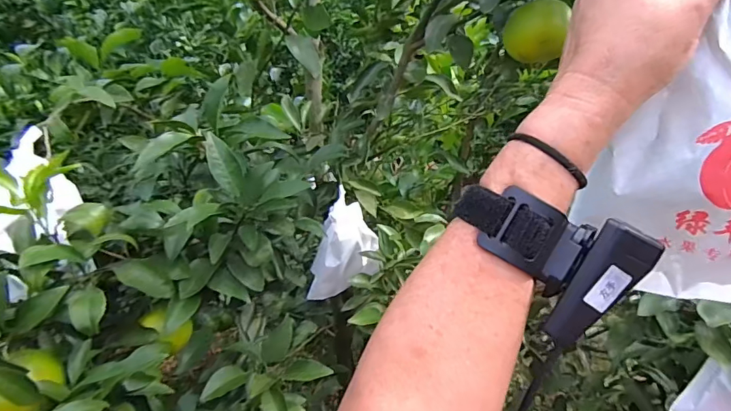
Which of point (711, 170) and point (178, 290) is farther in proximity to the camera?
point (178, 290)

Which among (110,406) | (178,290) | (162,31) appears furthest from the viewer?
(162,31)

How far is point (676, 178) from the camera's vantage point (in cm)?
23.9

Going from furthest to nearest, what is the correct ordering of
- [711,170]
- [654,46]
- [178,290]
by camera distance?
[178,290] > [711,170] > [654,46]

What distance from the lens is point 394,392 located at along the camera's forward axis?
0.220 meters

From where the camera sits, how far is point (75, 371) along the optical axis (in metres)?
0.420

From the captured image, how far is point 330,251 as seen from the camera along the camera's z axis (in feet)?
2.281

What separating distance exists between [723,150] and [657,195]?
0.039 meters

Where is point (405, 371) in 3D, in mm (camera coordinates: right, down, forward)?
(20, 80, 220)

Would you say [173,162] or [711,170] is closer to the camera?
[711,170]

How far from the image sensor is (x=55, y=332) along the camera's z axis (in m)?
0.456

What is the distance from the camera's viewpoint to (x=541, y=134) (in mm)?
225

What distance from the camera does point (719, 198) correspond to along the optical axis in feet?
0.762

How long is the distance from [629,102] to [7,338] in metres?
0.499

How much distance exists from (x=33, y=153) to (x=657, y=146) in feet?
1.955

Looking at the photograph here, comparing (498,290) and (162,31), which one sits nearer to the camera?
(498,290)

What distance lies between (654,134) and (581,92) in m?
0.067

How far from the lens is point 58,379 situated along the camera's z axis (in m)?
0.416

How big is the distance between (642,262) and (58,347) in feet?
1.601

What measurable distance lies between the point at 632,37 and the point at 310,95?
75.7cm

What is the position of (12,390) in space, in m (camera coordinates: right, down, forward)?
(-0.273, 0.144, 0.370)

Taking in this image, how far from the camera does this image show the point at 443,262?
0.760 ft

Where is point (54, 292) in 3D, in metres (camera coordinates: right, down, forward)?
(-0.264, 0.074, 0.403)
